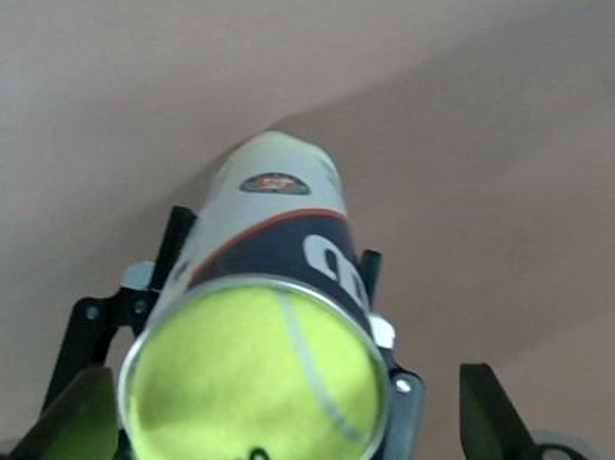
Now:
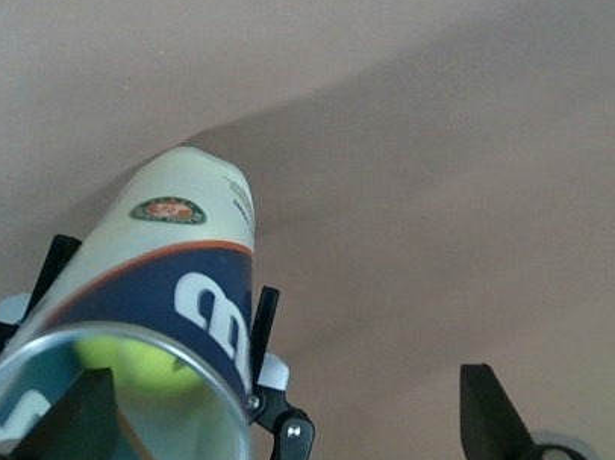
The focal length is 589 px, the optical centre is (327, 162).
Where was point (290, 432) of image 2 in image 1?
[399, 386]
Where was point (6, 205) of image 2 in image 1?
[107, 194]
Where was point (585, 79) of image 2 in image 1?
out of view
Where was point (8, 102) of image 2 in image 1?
[108, 96]
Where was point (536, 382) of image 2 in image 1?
out of view
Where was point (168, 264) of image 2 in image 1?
[291, 227]
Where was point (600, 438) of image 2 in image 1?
out of view
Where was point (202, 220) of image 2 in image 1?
[307, 191]
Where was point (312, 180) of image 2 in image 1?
[394, 162]
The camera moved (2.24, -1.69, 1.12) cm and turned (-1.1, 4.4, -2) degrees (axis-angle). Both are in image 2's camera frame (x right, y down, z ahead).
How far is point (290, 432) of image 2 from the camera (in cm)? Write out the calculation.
Match in image 1: (399, 386)
Lens distortion: small
With the camera's turn undone = (399, 386) rotated by (1.1, -4.4, 2) degrees = (346, 373)
Parallax in y = 373 - 432 = -59 px
Pixels from centre = 373 - 162 = 211 px
Depth = (focal length * move down - pixels from centre * move ahead) / parallax = (589 * (-1.69) - 211 * 1.12) / (-59) = (-995.41 - 236.32) / (-59) = -1231.73 / (-59) = 20.9 cm
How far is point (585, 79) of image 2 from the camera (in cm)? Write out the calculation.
Match in image 1: out of view, so can't triangulate
Depth by eye: about 35.7 cm
